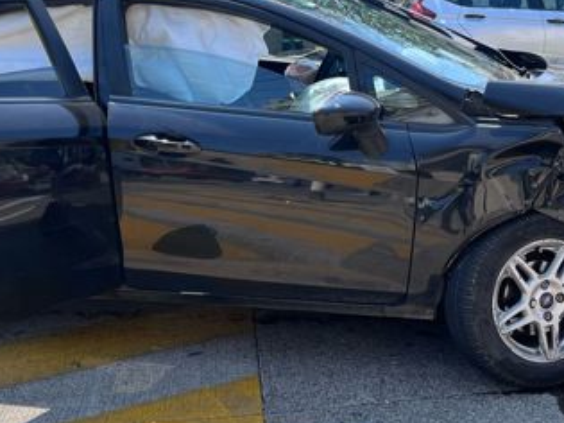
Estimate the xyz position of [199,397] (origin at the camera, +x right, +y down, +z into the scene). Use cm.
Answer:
(-33, 75, 345)

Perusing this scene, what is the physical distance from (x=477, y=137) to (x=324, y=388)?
1192mm

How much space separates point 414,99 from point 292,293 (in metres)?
0.92

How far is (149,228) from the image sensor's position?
344 centimetres

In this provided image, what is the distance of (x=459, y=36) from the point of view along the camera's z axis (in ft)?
14.6

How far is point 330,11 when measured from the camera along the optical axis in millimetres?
3604

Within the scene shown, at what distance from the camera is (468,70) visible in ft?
11.9

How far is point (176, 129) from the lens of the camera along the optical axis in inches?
132

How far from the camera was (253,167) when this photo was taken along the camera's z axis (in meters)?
3.28

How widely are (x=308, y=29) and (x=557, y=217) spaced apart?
123cm

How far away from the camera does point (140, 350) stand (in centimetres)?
390

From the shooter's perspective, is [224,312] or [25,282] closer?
[25,282]

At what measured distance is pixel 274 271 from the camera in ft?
11.2

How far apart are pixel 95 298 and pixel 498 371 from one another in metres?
1.69

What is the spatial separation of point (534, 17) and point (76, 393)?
8.57m

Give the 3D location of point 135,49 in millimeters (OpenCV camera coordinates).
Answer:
(-623, -688, 3522)

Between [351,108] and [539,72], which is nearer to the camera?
[351,108]

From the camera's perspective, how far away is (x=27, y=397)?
353 centimetres

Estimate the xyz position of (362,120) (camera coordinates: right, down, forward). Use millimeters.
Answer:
(304, -341, 3132)

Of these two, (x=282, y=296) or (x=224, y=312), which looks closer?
(x=282, y=296)

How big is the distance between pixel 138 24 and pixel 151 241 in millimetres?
930
